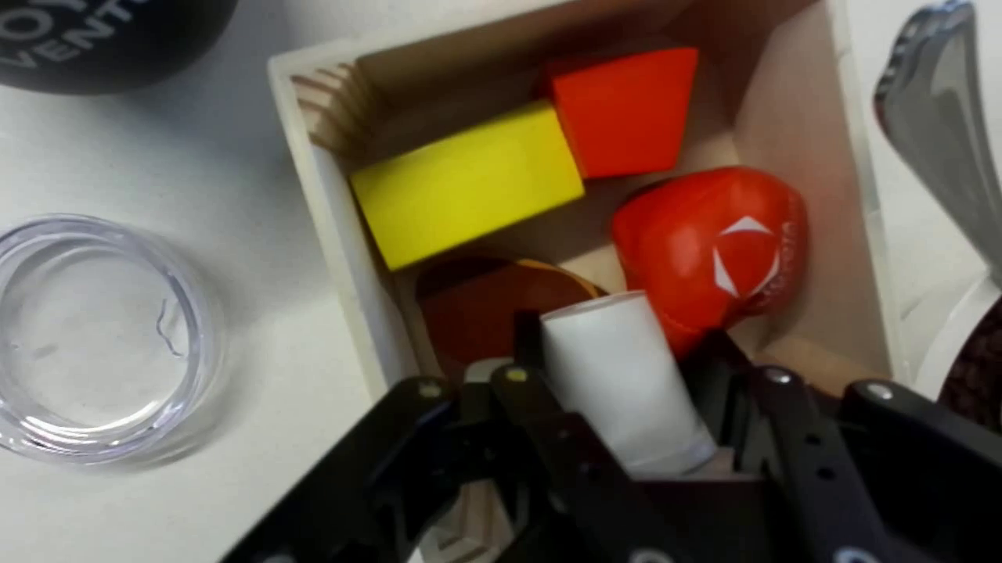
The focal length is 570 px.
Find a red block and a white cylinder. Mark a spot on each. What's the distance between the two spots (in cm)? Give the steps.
Red block: pixel (627, 114), depth ≈ 16.0 cm
White cylinder: pixel (618, 376), depth ≈ 14.5 cm
Offset across the image ≈ 7.1 cm
Depth offset = 16.0 - 14.5 = 1.5 cm
Total distance = sqrt(offset across the image^2 + depth offset^2) = sqrt(7.1^2 + 1.5^2) = 7.3 cm
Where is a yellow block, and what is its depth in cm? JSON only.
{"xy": [470, 183], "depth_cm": 16.1}
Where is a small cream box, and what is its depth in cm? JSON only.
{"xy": [815, 163], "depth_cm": 16.3}
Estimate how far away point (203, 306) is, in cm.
18.4
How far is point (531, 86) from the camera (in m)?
0.183
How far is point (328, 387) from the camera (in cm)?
19.8
